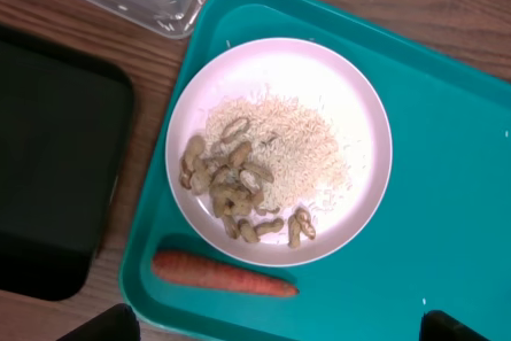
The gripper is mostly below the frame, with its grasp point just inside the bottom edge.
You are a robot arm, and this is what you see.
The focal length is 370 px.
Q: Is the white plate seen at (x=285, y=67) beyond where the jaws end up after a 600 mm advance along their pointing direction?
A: No.
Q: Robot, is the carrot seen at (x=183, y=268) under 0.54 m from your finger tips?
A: Yes.
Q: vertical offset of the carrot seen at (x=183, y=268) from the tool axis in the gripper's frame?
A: 117 mm down.
